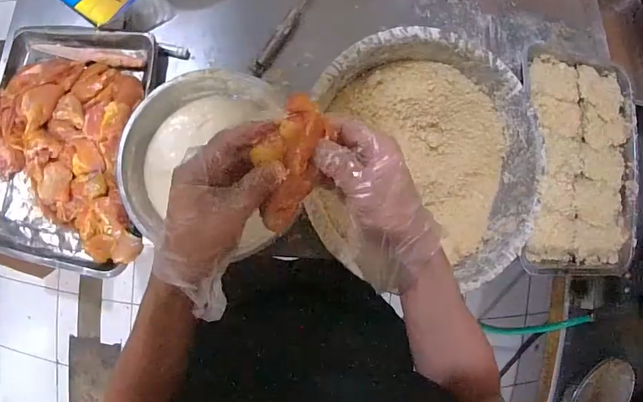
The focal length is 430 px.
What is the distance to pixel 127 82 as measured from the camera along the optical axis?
56.1 cm

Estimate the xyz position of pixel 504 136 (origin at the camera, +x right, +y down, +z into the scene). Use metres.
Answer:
(0.277, -0.086, 0.593)

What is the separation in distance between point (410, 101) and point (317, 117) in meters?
0.290

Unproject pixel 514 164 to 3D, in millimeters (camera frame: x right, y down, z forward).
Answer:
(287, -45, 584)

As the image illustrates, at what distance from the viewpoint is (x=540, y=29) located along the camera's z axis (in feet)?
2.255

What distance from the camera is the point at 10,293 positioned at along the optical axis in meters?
1.313

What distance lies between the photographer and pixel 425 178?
1.939ft

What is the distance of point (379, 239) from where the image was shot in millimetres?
360

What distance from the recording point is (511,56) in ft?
2.219

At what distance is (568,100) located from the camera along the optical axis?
0.653 meters

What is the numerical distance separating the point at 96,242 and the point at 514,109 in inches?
24.16

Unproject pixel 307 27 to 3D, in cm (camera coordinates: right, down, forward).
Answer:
(-1.6, -27.4, 64.1)

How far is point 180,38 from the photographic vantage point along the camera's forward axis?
606mm

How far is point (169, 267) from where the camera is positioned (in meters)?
0.327
